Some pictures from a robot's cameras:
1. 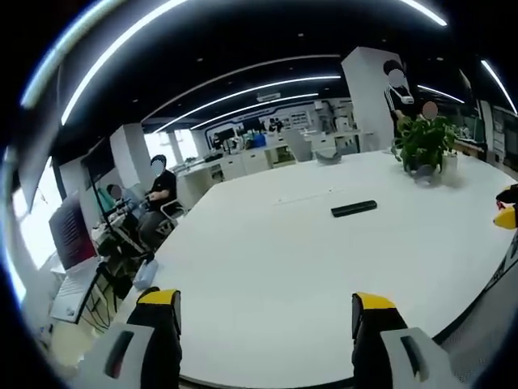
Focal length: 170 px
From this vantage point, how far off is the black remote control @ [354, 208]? The camera is 47.0 centimeters from the black remote control @ [354, 208].
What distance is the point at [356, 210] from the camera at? Looks like 46.1 centimeters.
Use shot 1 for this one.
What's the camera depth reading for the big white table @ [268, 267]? 36.5 centimeters or so.
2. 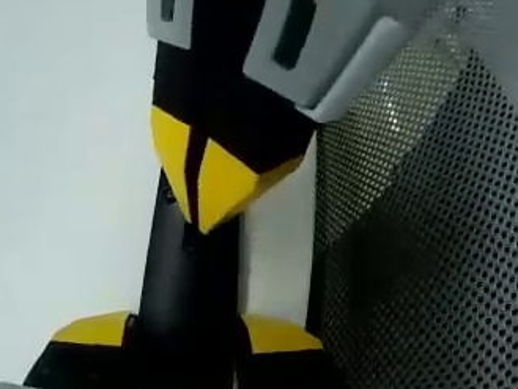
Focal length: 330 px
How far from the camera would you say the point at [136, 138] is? That's 17.1 centimeters.
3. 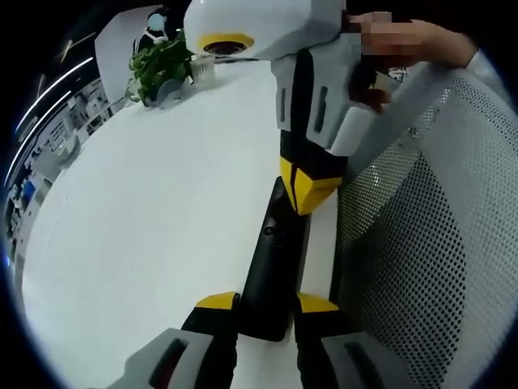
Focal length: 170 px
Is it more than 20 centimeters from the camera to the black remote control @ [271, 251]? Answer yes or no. No.
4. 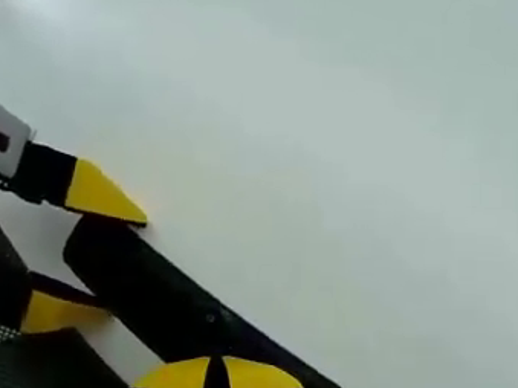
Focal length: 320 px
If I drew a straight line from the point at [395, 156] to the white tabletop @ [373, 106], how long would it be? About 2.8 centimeters, straight-line.
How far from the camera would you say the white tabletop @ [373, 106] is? Approximately 15.2 centimeters.
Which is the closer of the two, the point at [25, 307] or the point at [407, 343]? The point at [25, 307] is nearer the lens.
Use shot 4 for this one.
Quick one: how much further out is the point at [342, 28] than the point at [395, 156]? The point at [342, 28] sits 2.4 centimeters further back.
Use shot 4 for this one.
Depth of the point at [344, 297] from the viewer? 13.1 centimeters or so.
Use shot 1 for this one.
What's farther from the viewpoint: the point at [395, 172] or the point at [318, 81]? The point at [318, 81], by depth.
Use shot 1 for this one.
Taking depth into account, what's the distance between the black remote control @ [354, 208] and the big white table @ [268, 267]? Around 31.1 centimeters, point to point.
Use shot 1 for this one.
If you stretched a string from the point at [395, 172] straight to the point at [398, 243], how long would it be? About 52.3 centimeters apart.
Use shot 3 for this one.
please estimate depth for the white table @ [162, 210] It's about 17.2 centimeters away.
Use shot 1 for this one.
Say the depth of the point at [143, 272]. Depth: 38.6 centimeters.
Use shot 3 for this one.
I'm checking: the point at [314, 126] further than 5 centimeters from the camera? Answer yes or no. Yes.
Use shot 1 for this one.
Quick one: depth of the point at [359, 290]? About 24.6 centimeters.
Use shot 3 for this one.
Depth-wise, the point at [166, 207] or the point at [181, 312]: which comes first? Pretty sure it's the point at [181, 312].
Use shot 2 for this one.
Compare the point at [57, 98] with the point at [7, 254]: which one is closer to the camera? The point at [7, 254] is nearer the lens.
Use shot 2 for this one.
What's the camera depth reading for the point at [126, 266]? It's about 13.4 centimeters away.
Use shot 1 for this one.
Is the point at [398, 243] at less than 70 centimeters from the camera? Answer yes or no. Yes.
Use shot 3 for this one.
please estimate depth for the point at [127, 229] Estimated at 15.7 centimeters.
